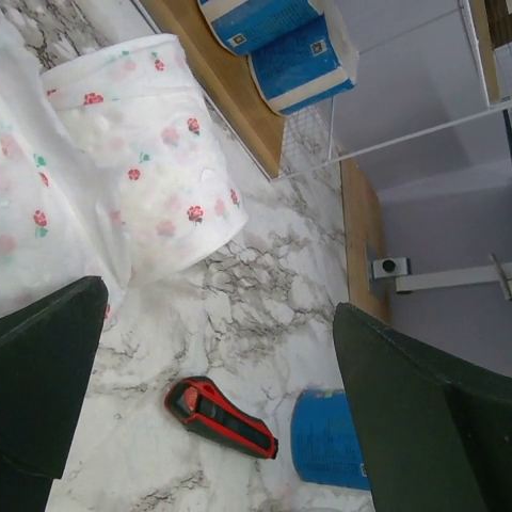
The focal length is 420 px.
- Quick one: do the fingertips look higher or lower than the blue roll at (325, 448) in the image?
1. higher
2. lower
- 1
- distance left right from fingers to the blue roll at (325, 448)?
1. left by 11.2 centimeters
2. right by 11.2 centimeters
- 2
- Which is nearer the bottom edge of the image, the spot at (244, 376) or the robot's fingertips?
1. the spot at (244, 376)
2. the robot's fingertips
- 1
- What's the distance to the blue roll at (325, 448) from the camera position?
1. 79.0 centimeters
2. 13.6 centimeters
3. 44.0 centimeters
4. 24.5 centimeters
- 3
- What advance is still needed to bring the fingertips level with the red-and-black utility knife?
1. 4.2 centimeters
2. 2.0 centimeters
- 1
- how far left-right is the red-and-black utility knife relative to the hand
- left by 1.7 centimeters
